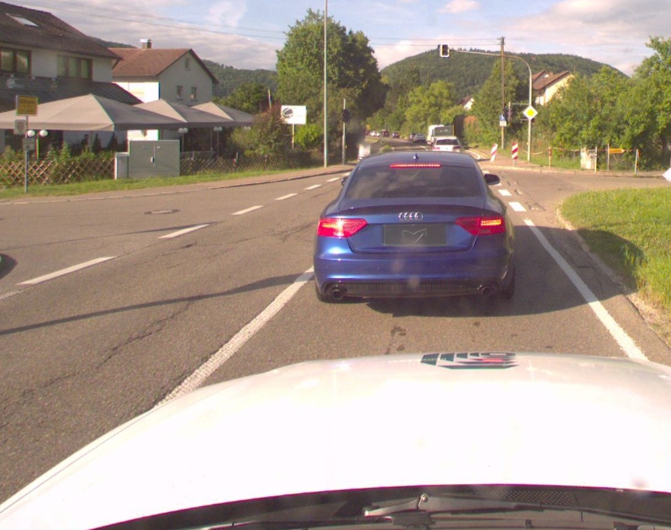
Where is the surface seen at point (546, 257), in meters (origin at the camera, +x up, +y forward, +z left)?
(0.05, 7.03, -2.67)

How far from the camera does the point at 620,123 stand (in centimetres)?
2444

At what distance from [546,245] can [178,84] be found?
51.2 meters

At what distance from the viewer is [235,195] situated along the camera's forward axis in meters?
18.0

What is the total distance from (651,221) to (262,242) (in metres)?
6.23

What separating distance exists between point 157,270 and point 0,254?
11.1 ft

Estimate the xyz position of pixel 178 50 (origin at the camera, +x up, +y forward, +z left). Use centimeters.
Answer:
(1932, 5399, 1400)

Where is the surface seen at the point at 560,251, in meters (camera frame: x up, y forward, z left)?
(0.12, 7.37, -2.99)

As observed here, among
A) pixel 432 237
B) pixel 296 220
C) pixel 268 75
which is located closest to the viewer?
pixel 432 237

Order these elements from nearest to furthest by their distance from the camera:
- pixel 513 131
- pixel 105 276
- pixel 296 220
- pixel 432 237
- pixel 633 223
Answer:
pixel 432 237
pixel 105 276
pixel 633 223
pixel 296 220
pixel 513 131

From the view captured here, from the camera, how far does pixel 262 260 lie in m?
7.85

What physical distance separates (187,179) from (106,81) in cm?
2350

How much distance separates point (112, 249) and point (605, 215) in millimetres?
7988

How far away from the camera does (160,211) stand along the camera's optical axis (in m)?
14.8

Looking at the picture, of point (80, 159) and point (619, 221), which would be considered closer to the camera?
point (619, 221)

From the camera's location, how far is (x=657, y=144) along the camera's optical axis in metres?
26.8

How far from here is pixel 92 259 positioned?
910 centimetres

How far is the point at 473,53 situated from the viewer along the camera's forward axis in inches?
1128

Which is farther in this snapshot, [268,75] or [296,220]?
[268,75]

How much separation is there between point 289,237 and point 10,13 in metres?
39.1

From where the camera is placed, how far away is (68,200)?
2017cm

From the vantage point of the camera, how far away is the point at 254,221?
1182 cm

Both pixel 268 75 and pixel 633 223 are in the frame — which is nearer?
pixel 633 223
